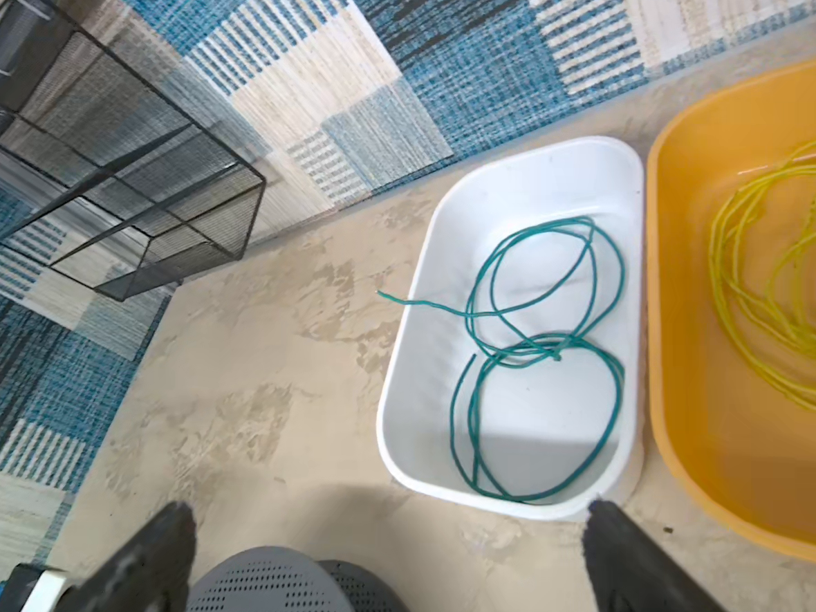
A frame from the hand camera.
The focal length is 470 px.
(1) Measure the gap from the fingertips to the orange bin near (810,505).
Solution: About 242 mm from the orange bin near (810,505).
(2) What is the forward (approach-axis) distance from the jaw tips to the white bin near (533,185)?
Solution: Still 310 mm.
(3) Does reaching the white bin near (533,185) mean moving the hand left or right?
Solution: Right, no doubt.
